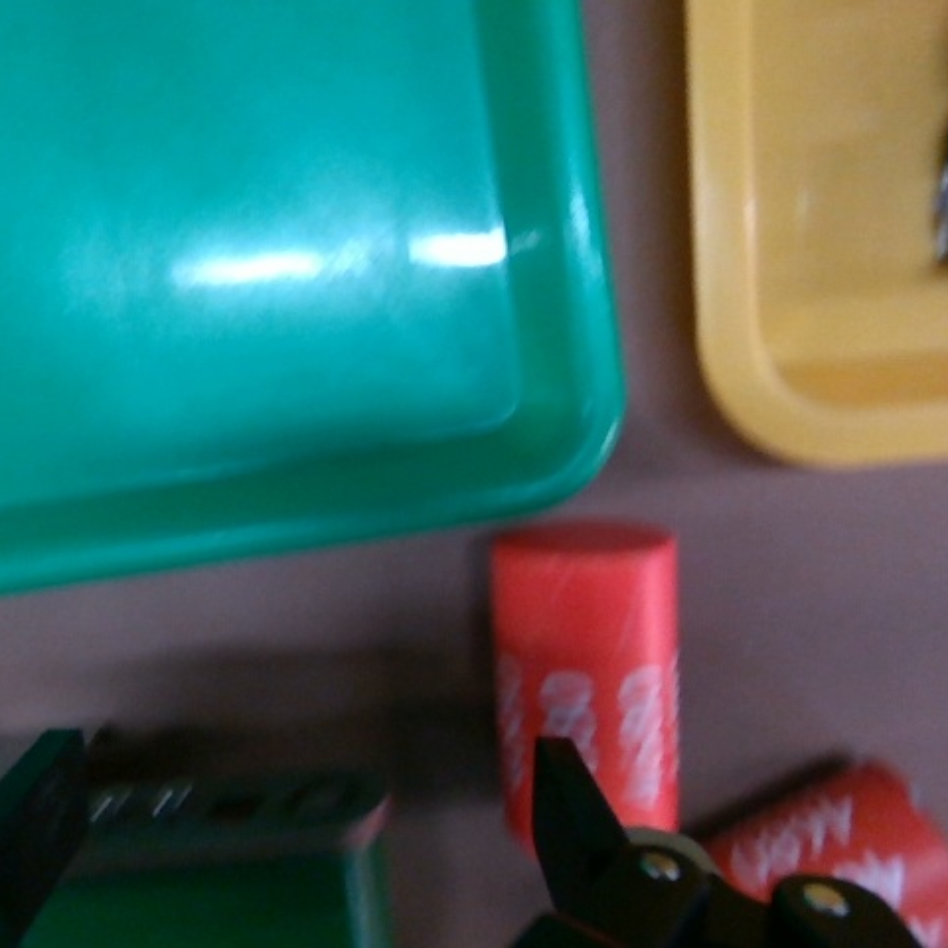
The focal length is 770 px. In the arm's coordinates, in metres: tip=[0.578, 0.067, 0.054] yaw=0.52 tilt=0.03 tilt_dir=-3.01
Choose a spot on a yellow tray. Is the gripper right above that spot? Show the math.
Yellow tray: at (846, 346)
Spot straight below the gripper: (332, 658)
Gap right in the image ≈ 0.143 m
Gap up in the image ≈ 0.089 m
Image right, in the arm's axes = (cos(yaw), sin(yaw)) = (cos(0.52), sin(0.52)) = (0.868, 0.497)
Image up, in the arm's axes = (-sin(yaw), cos(yaw)) = (-0.497, 0.868)
Move = gap right × image right + gap up × image up = 0.143 × (0.868, 0.497) + 0.089 × (-0.497, 0.868) = (0.080, 0.148) m
New position = tip + move = (0.578, 0.067) + (0.080, 0.148) = (0.658, 0.215) m
Length of the move = √(0.080² + 0.148²) = 0.168 m
Lined up (within 0.02 m)? 0.168 ≥ 0.02, so no
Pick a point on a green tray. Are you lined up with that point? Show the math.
Green tray: at (113, 287)
Spot straight below the gripper: (332, 658)
Gap right in the image ≈ -0.058 m
Gap up in the image ≈ 0.107 m
Image right, in the arm's axes = (cos(yaw), sin(yaw)) = (cos(0.52), sin(0.52)) = (0.868, 0.497)
Image up, in the arm's axes = (-sin(yaw), cos(yaw)) = (-0.497, 0.868)
Move = gap right × image right + gap up × image up = -0.058 × (0.868, 0.497) + 0.107 × (-0.497, 0.868) = (-0.104, 0.064) m
New position = tip + move = (0.578, 0.067) + (-0.104, 0.064) = (0.474, 0.131) m
Length of the move = √((-0.104)² + 0.064²) = 0.122 m
Lined up (within 0.02 m)? 0.122 ≥ 0.02, so no
